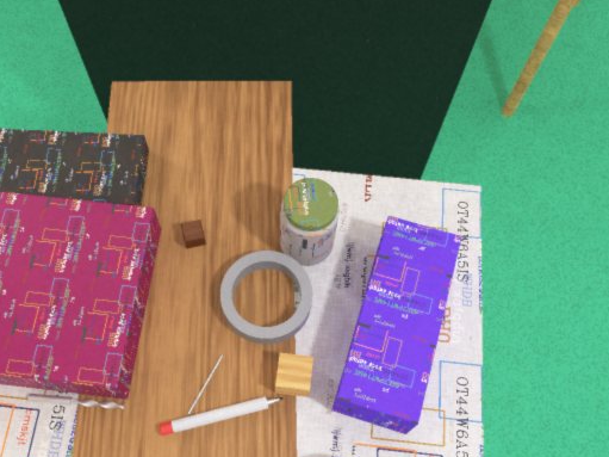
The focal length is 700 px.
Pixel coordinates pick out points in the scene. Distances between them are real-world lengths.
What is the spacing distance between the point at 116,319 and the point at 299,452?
233 millimetres

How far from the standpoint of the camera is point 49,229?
0.745 metres

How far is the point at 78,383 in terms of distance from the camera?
0.679 metres

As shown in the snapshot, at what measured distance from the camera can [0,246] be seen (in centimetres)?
73.5

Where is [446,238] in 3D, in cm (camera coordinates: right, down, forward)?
(14.9, 1.0, 74.6)

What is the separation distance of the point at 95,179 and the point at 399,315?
375 millimetres

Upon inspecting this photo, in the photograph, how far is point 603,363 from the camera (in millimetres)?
1399

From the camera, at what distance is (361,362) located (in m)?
0.687

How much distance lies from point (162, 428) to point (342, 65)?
632 mm

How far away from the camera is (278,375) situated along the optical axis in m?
0.713

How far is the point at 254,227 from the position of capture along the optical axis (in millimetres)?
819

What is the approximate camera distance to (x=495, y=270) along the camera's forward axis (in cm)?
147.1

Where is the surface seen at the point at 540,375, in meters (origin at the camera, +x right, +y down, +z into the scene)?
(0.460, 0.286, 1.384)
